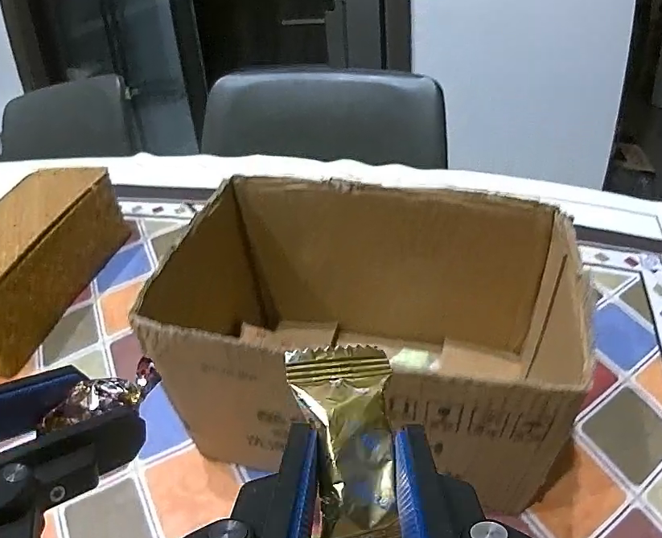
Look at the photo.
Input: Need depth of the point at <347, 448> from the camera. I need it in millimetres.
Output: 108
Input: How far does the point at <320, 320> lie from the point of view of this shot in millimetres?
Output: 412
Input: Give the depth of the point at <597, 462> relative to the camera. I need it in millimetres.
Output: 301
